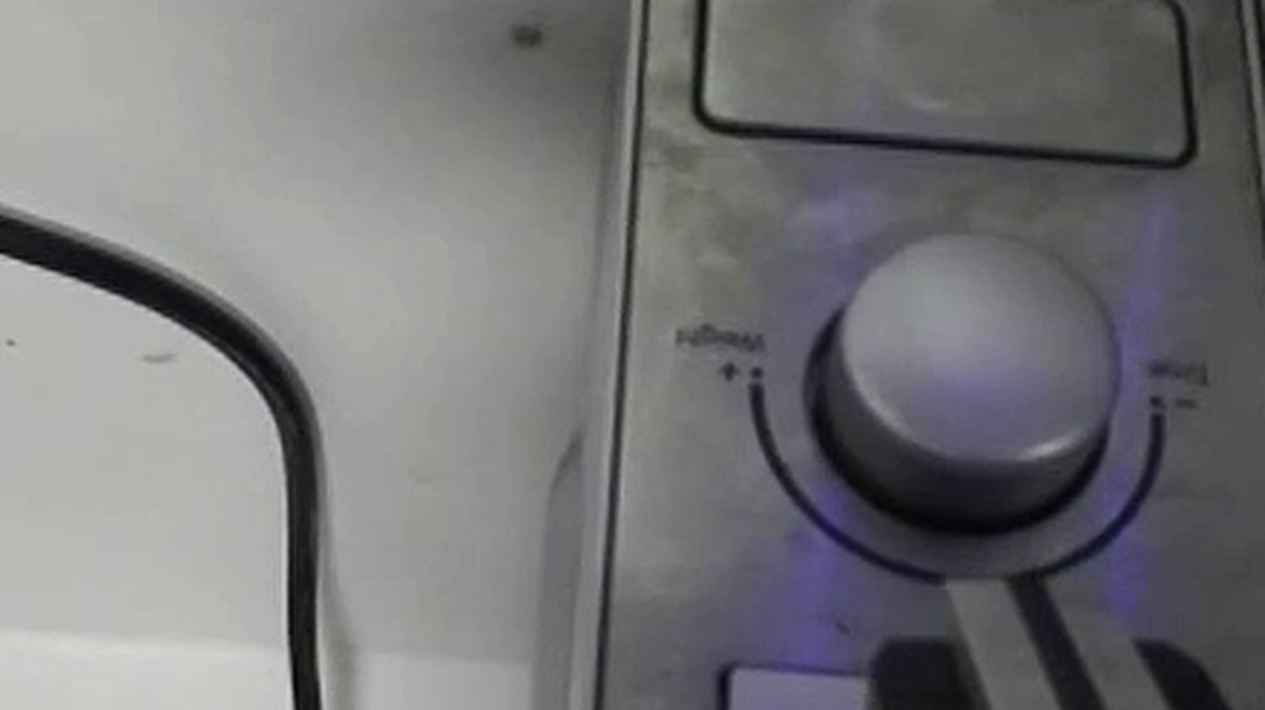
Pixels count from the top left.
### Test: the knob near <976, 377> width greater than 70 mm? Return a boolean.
false

